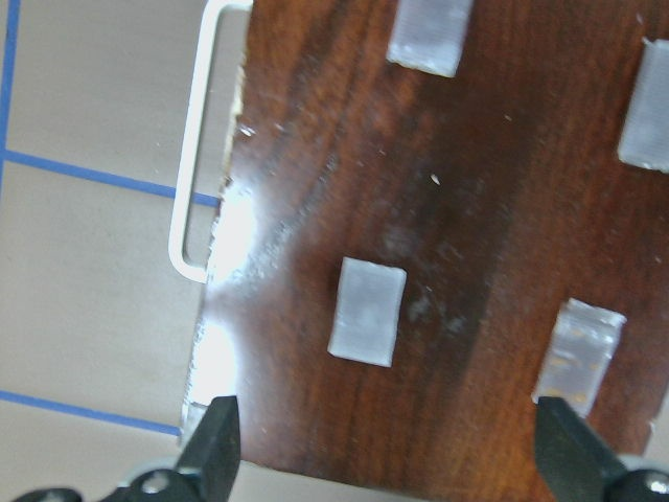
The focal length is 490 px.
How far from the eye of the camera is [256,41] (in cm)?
22.9

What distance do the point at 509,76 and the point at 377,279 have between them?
11.9 cm

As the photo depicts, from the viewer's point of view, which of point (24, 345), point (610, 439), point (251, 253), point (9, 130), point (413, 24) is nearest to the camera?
point (413, 24)

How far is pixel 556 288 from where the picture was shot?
258 millimetres

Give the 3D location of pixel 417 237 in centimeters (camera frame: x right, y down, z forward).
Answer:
(3.8, -0.6, 25.2)

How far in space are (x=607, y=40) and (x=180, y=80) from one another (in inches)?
13.51

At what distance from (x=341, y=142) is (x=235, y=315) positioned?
0.342ft

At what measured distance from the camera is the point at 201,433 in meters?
0.118

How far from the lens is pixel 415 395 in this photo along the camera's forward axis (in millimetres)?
269

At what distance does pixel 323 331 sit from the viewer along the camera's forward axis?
0.260 m

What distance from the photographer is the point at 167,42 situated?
0.430 m

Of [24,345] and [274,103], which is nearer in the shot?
[274,103]

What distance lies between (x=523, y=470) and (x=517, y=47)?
227 millimetres

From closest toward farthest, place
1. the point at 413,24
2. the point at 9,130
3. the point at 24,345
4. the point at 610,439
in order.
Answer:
the point at 413,24, the point at 610,439, the point at 9,130, the point at 24,345

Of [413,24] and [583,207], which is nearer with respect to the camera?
[413,24]

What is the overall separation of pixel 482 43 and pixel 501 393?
0.182 m

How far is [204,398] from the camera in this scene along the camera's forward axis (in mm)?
266

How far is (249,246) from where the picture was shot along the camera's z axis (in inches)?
9.80

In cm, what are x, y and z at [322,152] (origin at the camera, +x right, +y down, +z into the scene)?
(-1.0, -4.8, 24.0)

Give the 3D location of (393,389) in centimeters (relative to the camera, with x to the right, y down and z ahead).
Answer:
(2.8, 7.6, 26.8)

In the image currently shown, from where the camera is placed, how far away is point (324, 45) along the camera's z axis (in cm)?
23.0

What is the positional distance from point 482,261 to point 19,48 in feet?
1.441

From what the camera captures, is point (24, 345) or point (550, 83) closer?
point (550, 83)
